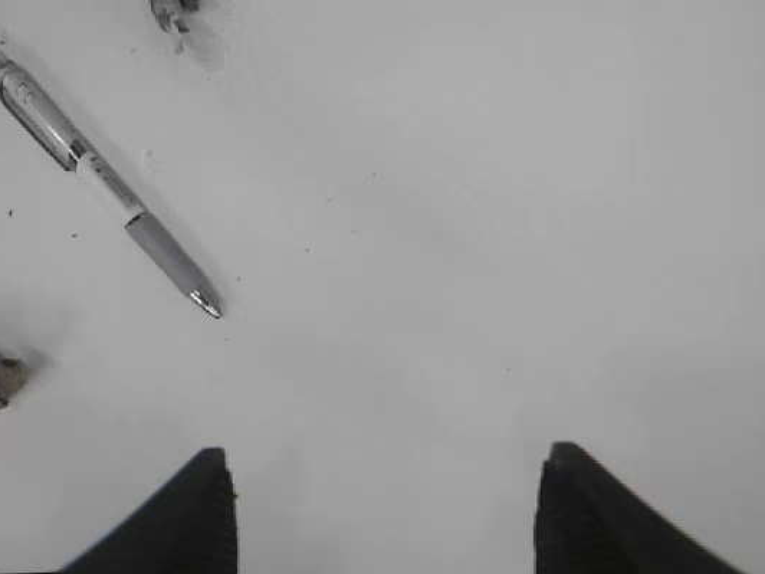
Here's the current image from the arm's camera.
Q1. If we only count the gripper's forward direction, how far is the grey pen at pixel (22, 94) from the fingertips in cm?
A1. 21.7 centimeters.

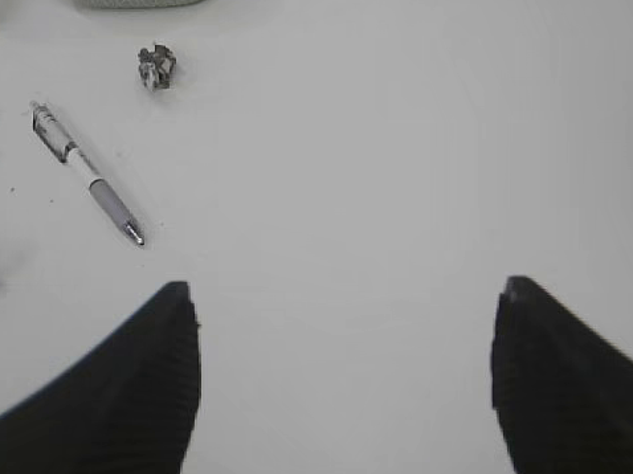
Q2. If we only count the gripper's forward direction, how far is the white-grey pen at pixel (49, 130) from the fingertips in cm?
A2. 31.0 centimeters.

